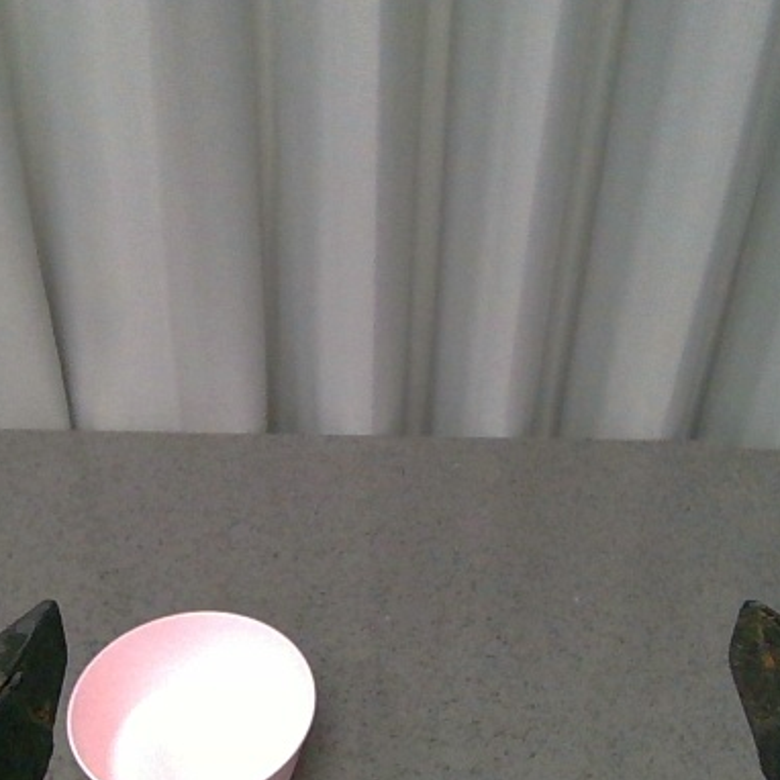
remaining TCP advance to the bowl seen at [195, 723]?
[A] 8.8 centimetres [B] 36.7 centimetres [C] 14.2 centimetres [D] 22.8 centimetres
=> [D]
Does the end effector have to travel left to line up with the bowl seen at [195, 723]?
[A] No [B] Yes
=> [B]
